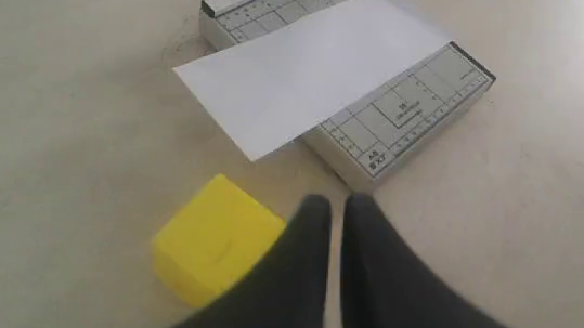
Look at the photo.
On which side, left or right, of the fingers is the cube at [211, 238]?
Left
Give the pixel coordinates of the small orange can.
I can't tell, because I don't see any small orange can.
